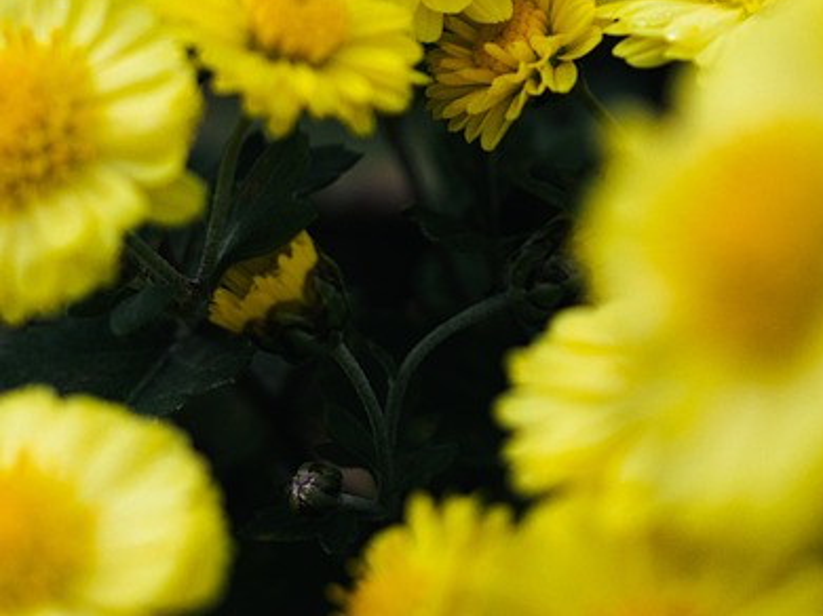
Prompt: Along the viewing direction, how far away is the golden flower center near (756, 245)?
Response: approx. 22.7 cm

Prompt: I need the width of the green stem near (372, 420).
Response: approx. 0.2 cm

Prompt: What's the straight distance from the green stem near (372, 420) over to the golden flower center near (756, 245)?
Response: approx. 8.9 cm

